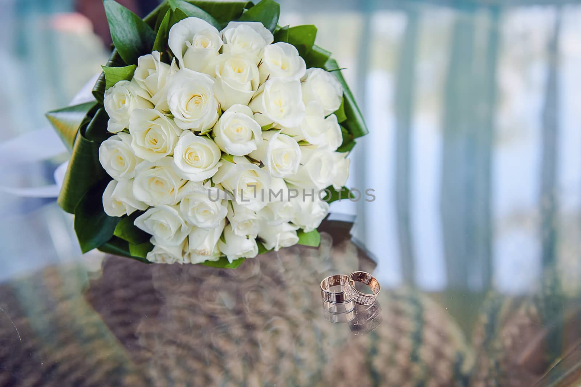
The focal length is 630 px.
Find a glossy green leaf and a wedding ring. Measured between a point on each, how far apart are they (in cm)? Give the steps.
Glossy green leaf: pixel (81, 170), depth ≈ 40.3 cm
Wedding ring: pixel (358, 294), depth ≈ 39.6 cm
Difference in the image plane ≈ 19.4 cm
Depth difference = 40.3 − 39.6 = 0.7 cm
Total distance = √(difference in the image plane² + depth difference²) = √(19.4² + 0.7²) = 19.4 cm
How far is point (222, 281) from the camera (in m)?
0.419
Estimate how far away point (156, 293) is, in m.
0.408
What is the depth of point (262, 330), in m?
0.377
